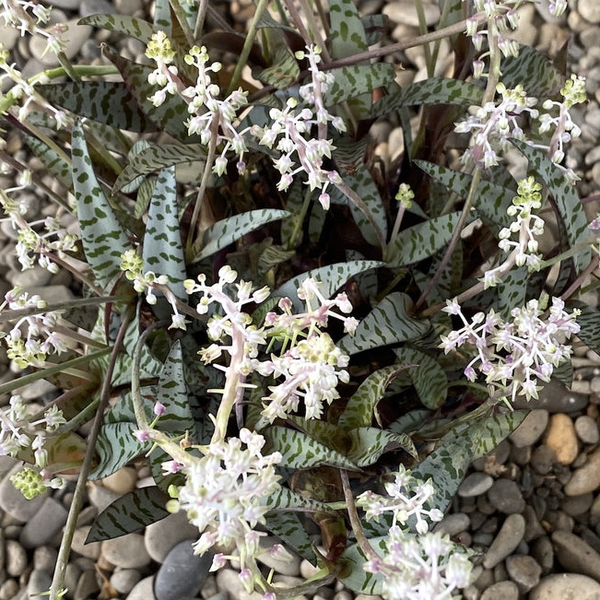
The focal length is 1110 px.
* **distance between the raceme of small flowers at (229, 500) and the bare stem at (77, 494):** 108 mm
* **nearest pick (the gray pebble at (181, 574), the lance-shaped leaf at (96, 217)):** the lance-shaped leaf
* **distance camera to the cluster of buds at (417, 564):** 308 mm
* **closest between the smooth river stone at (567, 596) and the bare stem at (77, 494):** the bare stem
